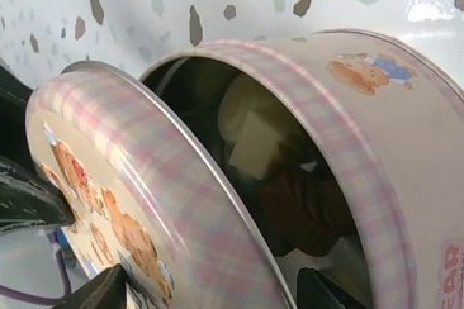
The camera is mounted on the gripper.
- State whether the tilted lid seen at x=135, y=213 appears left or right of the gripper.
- left
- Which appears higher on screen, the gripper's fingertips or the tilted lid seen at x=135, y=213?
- the tilted lid seen at x=135, y=213
